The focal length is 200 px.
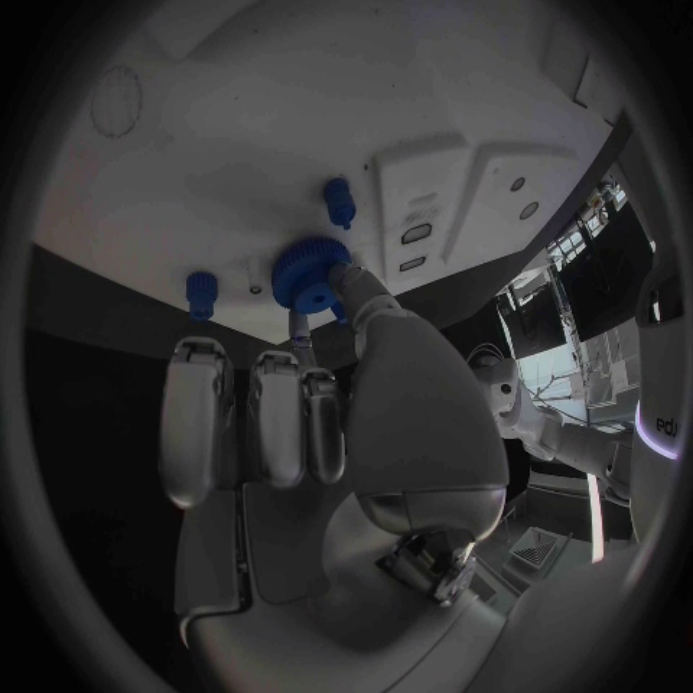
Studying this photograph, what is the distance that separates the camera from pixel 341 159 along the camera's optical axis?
7.4 cm

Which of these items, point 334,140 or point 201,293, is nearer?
point 334,140

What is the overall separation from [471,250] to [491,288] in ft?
0.81

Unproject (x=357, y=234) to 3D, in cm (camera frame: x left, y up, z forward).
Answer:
(-1.0, 6.0, 12.4)

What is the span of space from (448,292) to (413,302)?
6.8 cm

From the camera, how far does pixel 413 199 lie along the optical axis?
0.316ft

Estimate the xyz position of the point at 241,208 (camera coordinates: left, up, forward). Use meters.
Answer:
(0.050, 0.054, 0.080)

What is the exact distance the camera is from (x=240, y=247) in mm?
100

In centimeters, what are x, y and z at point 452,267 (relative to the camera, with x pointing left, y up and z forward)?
(-13.1, 7.3, 20.2)

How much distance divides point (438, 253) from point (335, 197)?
123 mm

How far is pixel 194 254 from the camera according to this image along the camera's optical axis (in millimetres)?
89

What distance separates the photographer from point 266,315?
0.18 m

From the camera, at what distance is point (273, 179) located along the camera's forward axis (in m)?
0.07

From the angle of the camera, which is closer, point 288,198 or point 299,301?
point 288,198

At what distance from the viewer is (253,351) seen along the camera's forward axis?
26.0cm

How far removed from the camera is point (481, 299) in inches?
15.69

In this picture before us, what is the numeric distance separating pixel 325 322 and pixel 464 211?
184 millimetres

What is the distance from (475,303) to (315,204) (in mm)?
483

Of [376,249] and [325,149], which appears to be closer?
[325,149]

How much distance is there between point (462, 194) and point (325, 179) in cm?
9.6

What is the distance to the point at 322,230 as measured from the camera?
112mm

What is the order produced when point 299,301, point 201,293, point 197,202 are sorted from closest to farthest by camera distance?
point 197,202 → point 201,293 → point 299,301

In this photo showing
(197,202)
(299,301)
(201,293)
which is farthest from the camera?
(299,301)
